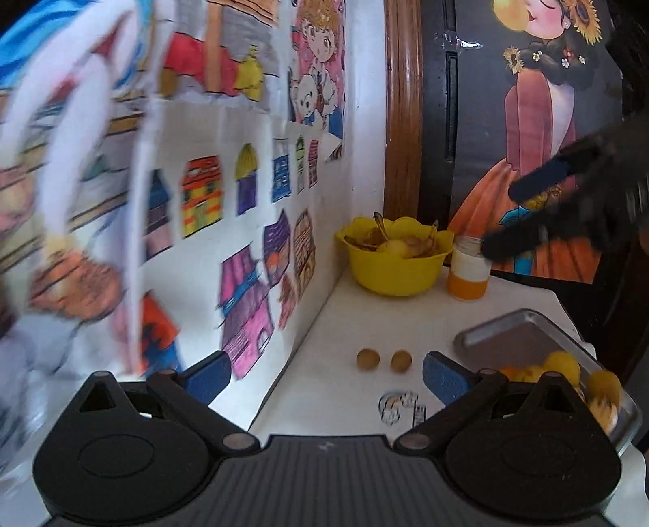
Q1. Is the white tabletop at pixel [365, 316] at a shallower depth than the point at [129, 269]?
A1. Nope.

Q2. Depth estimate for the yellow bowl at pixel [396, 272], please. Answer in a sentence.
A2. The yellow bowl at pixel [396, 272] lies at roughly 46.4 cm from the camera.

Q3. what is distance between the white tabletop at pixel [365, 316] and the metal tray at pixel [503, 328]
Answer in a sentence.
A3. The distance of the white tabletop at pixel [365, 316] from the metal tray at pixel [503, 328] is about 23.0 cm.

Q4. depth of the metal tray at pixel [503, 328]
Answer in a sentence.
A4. Measured from the camera, the metal tray at pixel [503, 328] is 42.0 cm away.

